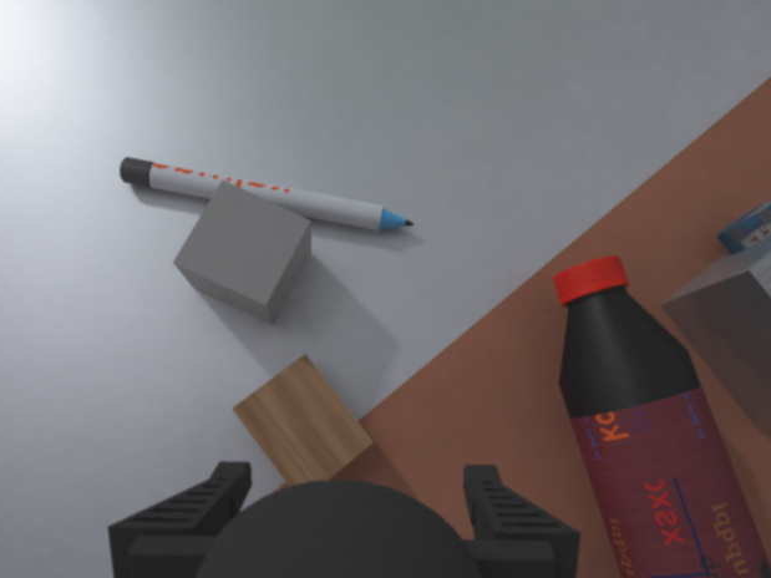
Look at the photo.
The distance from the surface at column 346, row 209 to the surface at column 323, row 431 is 4 inches.
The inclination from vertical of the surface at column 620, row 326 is 61 degrees.
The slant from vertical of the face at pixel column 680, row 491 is 70 degrees.
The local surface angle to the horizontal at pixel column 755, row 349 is 90 degrees.
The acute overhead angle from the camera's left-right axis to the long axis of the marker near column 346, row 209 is 9 degrees.
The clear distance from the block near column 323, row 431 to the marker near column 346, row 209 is 3 inches.
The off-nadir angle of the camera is 17 degrees.
